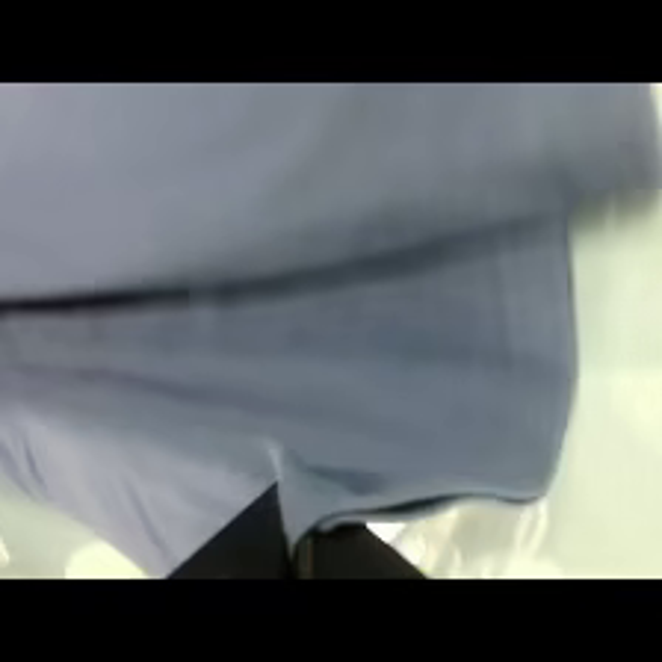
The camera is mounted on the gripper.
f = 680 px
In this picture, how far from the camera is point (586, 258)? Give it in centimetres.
about 19.8 centimetres
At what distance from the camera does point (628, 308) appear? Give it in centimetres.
about 19.5 centimetres
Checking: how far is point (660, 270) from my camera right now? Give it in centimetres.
about 18.7 centimetres
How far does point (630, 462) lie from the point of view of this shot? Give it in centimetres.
about 21.0 centimetres
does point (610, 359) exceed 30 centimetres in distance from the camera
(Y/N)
N
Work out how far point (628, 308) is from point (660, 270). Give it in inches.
about 0.5 inches
